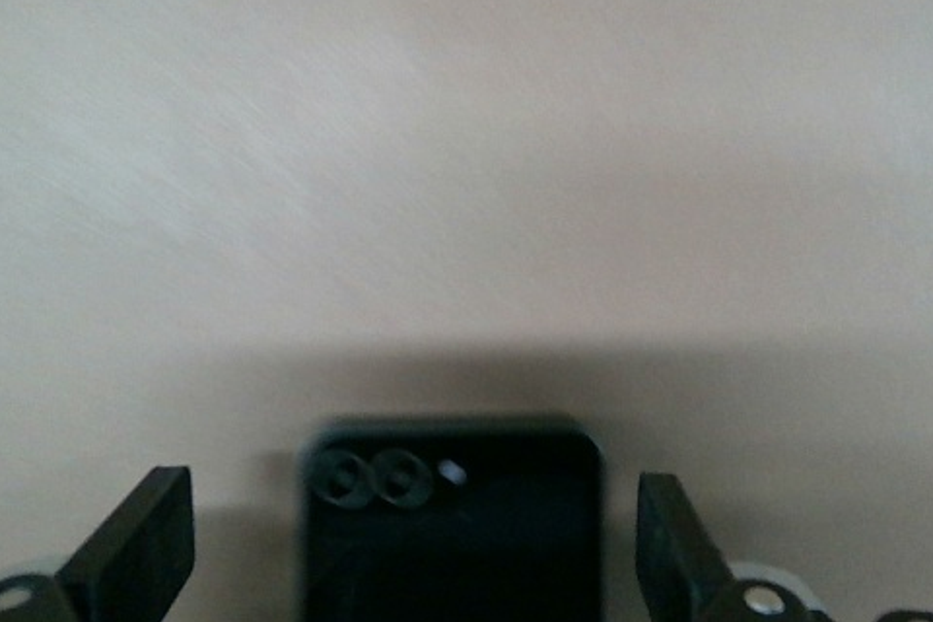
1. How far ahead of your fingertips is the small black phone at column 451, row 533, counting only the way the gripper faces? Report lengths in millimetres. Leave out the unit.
10
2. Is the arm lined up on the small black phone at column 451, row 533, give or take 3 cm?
yes
